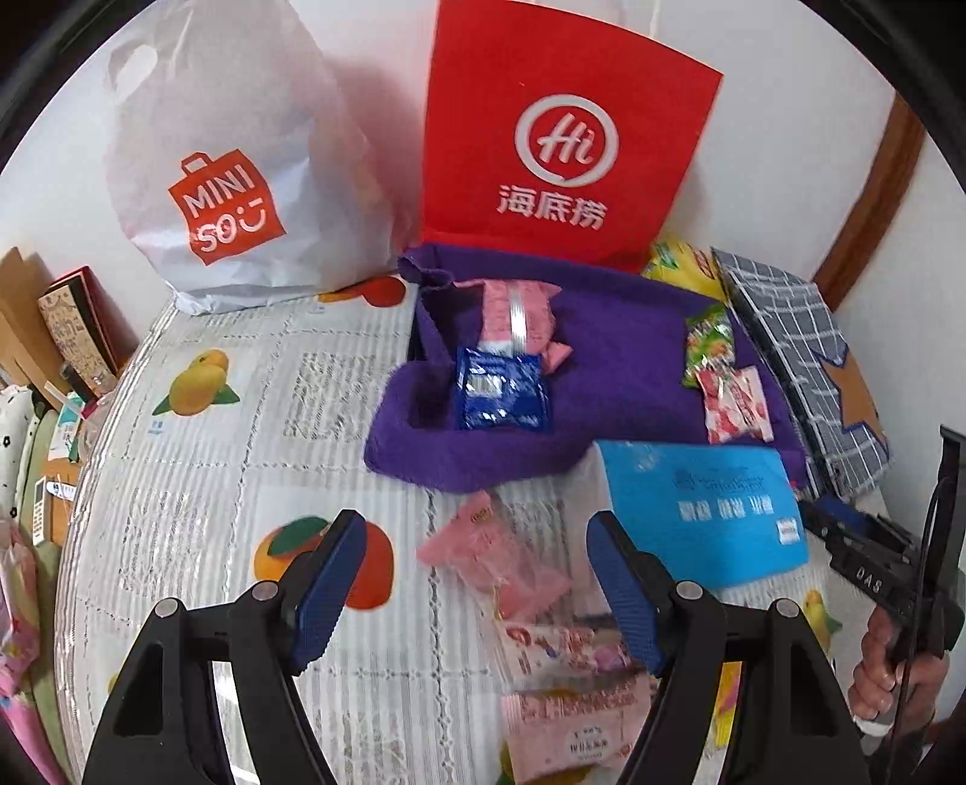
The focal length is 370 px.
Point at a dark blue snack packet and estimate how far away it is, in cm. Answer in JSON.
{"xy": [498, 390], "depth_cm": 23.4}
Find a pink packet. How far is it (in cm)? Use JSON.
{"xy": [477, 543], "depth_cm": 18.1}
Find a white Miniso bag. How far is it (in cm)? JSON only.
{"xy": [239, 178], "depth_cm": 18.5}
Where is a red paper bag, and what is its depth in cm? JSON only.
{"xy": [565, 124], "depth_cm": 21.5}
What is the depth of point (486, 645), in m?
0.17
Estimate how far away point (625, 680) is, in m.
0.15
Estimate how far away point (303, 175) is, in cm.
19.9
